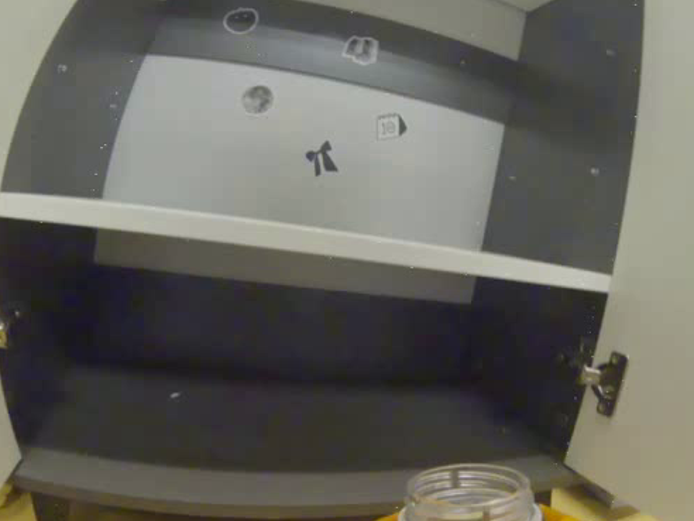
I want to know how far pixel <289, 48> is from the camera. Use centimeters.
29.0

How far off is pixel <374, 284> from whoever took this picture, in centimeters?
32.2

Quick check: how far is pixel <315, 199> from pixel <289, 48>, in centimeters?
12.7

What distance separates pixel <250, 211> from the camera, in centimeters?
30.3

